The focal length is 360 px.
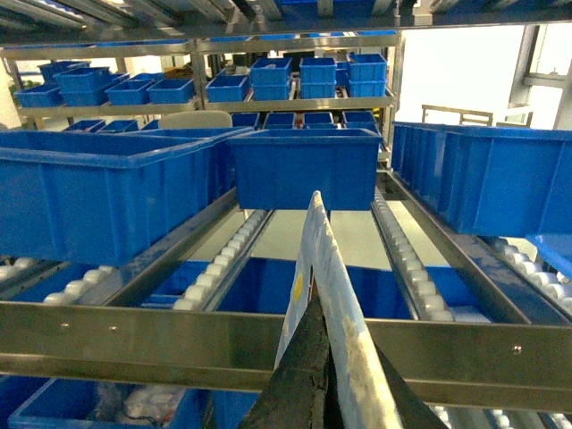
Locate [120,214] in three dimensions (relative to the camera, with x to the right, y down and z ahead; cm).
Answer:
(-24.5, -1.2, 49.7)

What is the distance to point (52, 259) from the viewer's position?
1.714ft

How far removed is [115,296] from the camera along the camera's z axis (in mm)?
428

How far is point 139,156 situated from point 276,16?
2.359ft

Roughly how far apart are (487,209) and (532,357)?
0.842 feet

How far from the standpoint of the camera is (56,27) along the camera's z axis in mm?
1106

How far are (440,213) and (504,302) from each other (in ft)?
1.071

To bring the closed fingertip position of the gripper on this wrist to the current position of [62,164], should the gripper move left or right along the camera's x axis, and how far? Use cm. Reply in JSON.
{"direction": "left", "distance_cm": 32.0}

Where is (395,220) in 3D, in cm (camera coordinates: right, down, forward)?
(21.2, -0.6, 76.3)

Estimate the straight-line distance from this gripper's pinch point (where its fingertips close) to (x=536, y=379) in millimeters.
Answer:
349

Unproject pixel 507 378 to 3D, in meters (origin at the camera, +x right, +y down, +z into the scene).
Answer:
(0.201, 0.148, 0.342)

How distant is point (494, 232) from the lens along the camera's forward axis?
1.788 ft

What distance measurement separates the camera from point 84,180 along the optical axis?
48.5cm

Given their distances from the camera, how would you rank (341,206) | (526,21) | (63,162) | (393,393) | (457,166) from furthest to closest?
(526,21) > (341,206) > (457,166) > (63,162) > (393,393)

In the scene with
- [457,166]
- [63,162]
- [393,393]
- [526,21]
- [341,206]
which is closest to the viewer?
[393,393]

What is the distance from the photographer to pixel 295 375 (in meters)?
0.066

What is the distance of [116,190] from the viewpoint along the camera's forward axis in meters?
0.488

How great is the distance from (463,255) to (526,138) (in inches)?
7.18

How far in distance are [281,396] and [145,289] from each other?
458 millimetres

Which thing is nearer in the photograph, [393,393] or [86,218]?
[393,393]

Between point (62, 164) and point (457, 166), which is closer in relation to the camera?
point (62, 164)

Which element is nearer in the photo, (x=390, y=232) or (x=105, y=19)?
(x=390, y=232)

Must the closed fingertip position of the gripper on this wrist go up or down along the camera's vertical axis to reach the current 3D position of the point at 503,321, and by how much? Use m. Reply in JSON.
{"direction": "down", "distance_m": 0.082}

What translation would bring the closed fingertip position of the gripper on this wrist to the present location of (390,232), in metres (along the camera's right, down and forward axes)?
(0.175, -0.004, 0.599)

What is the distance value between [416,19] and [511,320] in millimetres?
897

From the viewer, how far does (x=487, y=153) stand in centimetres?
52.6

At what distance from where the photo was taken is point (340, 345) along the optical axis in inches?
2.89
